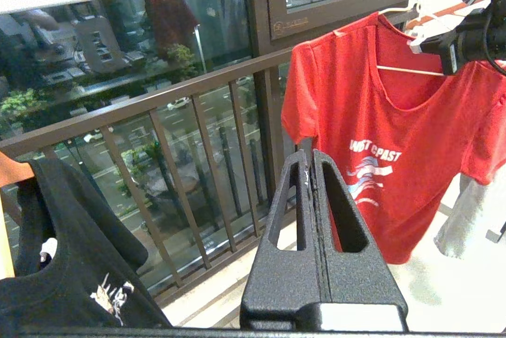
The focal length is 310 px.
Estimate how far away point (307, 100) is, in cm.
65.3
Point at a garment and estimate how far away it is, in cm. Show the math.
Location: (402, 122)
Opposite edges: (323, 35), (455, 175)
Size in the image = sqrt((455 - 323)**2 + (175 - 35)**2) = 192 px
Physical size ~ 41.7 cm
Distance from the camera = focal length * physical size / size in the image = 310 * 41.7 / 192 = 67.3 cm
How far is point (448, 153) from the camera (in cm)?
65.6
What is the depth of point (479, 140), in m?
0.622
